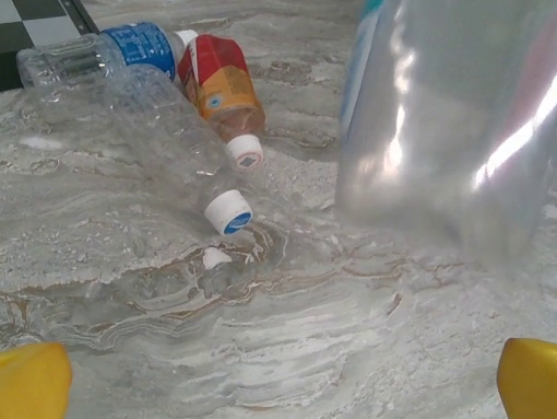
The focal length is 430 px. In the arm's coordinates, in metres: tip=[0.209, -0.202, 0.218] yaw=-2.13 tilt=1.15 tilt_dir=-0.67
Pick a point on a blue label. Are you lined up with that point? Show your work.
Blue label: pixel (143, 42)
Going straight down, the gripper lands: below the picture
Offset right in the picture ≈ -0.094 m
Offset up in the picture ≈ 0.314 m
Picture right, in the arm's axes = (cos(yaw), sin(yaw)) = (cos(-2.13), sin(-2.13)) = (-0.531, -0.848)
Picture up, in the arm's axes = (-sin(yaw), cos(yaw)) = (0.848, -0.531)
Move = offset right · picture right + offset up · picture up = -0.094 · (-0.531, -0.848) + 0.314 · (0.848, -0.531) = (0.316, -0.087) m
Target = tip + move = (0.209, -0.202) + (0.316, -0.087) = (0.525, -0.289) m
Distance to move = √(0.316² + (-0.087)²) = 0.328 m
Lined up (within 0.02 m)? 0.328 ≥ 0.02, so no
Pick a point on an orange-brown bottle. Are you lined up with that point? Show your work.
Orange-brown bottle: pixel (213, 72)
Going straight down, the gripper lands: below the picture
Offset right in the picture ≈ -0.030 m
Offset up in the picture ≈ 0.294 m
Picture right, in the arm's axes = (cos(yaw), sin(yaw)) = (cos(-2.13), sin(-2.13)) = (-0.531, -0.848)
Picture up, in the arm's axes = (-sin(yaw), cos(yaw)) = (0.848, -0.531)
Move = offset right · picture right + offset up · picture up = -0.030 · (-0.531, -0.848) + 0.294 · (0.848, -0.531) = (0.265, -0.131) m
Target = tip + move = (0.209, -0.202) + (0.265, -0.131) = (0.474, -0.333) m
Distance to move = √(0.265² + (-0.131)²) = 0.296 m
Lined up (within 0.02 m)? 0.296 ≥ 0.02, so no
